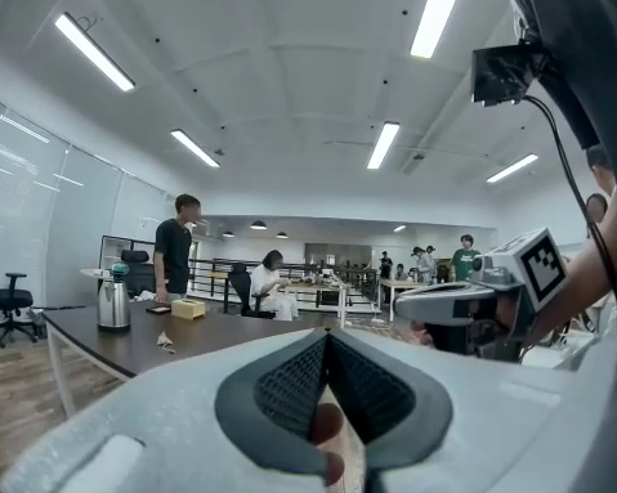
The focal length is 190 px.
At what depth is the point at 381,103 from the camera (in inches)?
103.36

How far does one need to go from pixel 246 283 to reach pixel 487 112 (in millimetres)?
4690

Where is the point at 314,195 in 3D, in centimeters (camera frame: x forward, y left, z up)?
(462.9, -14.4, 125.7)

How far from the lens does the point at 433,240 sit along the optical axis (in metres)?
5.241

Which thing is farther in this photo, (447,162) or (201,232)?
(201,232)

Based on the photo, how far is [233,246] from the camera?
21.152ft

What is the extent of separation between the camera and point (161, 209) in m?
3.739

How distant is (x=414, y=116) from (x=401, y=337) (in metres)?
3.777

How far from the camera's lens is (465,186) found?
13.690 feet

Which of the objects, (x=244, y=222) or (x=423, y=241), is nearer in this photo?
(x=423, y=241)

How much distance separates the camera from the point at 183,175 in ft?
13.917

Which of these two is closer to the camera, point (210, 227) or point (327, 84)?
point (327, 84)

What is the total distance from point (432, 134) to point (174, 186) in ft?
18.196

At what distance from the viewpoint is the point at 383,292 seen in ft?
16.974

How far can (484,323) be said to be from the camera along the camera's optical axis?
15.0 centimetres

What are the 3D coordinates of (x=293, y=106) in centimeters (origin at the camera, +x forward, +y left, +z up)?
(303.8, 33.1, 252.6)

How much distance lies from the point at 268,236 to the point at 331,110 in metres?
4.263

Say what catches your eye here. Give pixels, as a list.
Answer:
- kettle (112, 301)
